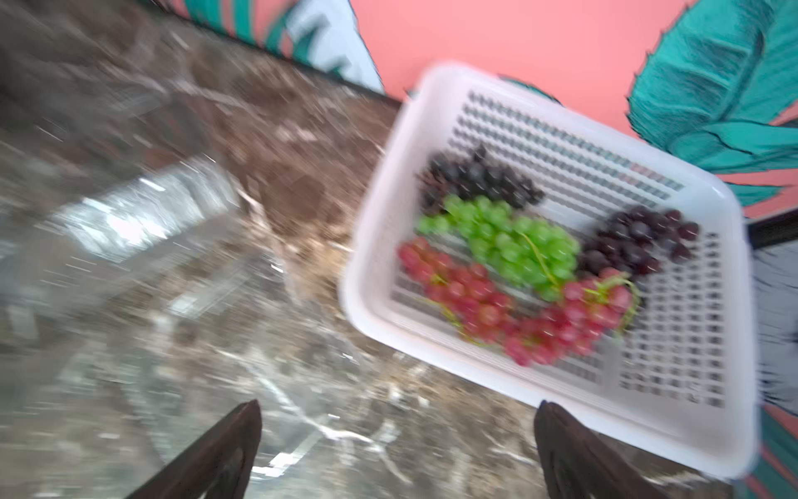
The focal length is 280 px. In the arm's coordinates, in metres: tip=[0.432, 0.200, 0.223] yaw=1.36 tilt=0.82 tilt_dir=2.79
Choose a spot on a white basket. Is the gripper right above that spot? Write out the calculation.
White basket: pixel (666, 394)
Going straight down, the gripper lands at: (366, 381)
Offset right in the image ≈ 0.292 m
Offset up in the image ≈ -0.006 m
Image right, in the arm's axes = (cos(yaw), sin(yaw)) = (cos(1.36), sin(1.36)) = (0.209, 0.978)
Image up, in the arm's axes = (-sin(yaw), cos(yaw)) = (-0.978, 0.209)
Move = offset right × image right + offset up × image up = 0.292 × (0.209, 0.978) + (-0.006) × (-0.978, 0.209) = (0.067, 0.284) m
New position = tip + move = (0.432, 0.200) + (0.067, 0.284) = (0.499, 0.484) m
Distance to move = √(0.067² + 0.284²) = 0.292 m
Lined up (within 0.02 m)? 0.292 ≥ 0.02, so no
